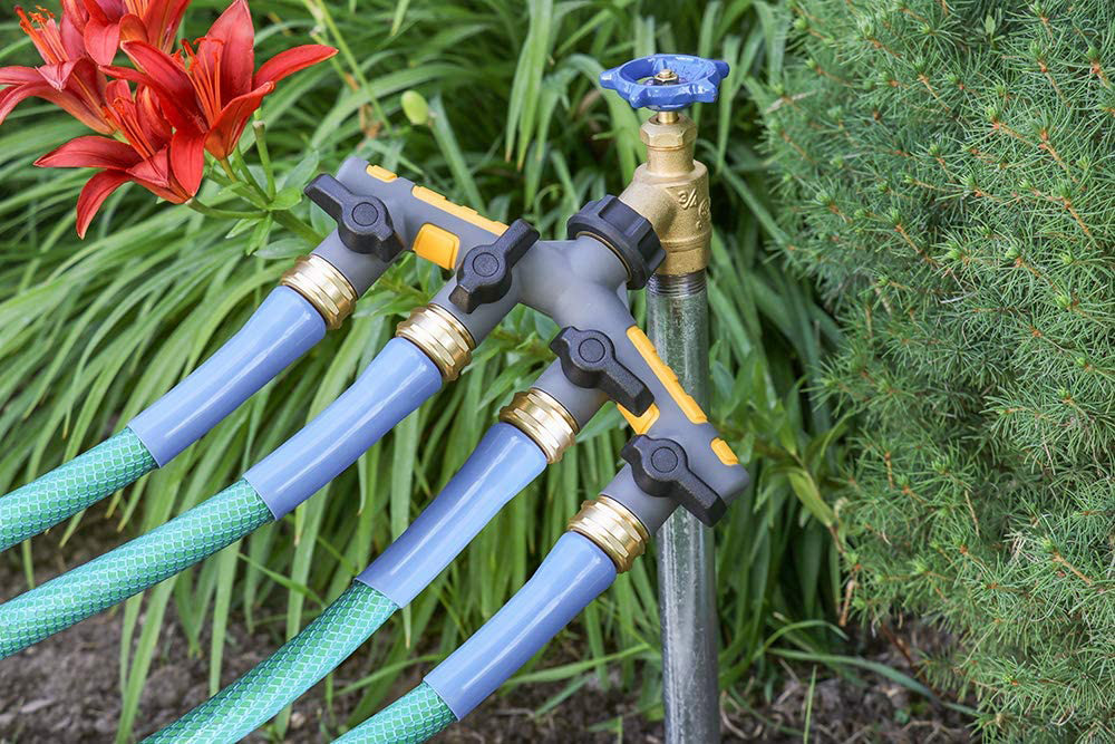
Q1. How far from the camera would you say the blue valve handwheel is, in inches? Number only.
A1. 33.0

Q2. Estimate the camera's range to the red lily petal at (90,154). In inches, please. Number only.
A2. 32.2

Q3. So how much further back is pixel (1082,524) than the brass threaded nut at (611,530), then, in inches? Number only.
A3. 7.0

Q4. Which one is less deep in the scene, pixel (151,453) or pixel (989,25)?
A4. pixel (151,453)

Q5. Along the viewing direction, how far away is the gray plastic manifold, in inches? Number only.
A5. 32.3

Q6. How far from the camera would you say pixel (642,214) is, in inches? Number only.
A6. 34.2

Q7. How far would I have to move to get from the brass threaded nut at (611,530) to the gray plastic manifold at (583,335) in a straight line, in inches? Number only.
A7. 3.5

